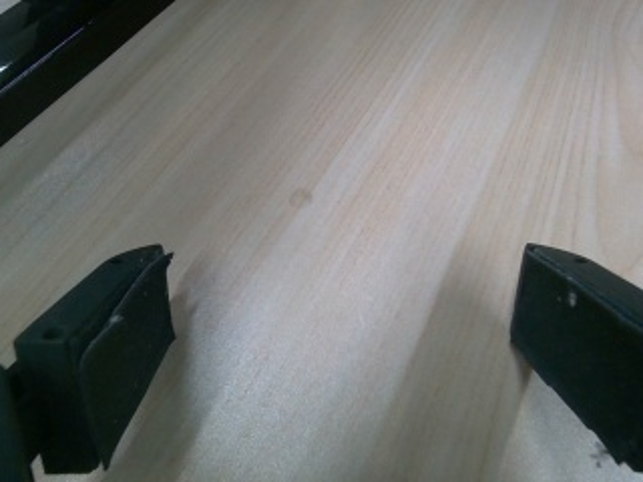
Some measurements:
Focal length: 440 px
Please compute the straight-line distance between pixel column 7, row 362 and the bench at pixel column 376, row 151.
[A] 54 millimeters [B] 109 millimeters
[B]
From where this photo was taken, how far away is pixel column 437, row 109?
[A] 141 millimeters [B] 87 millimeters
[A]
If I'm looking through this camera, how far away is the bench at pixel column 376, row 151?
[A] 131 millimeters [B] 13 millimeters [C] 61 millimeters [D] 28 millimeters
[A]
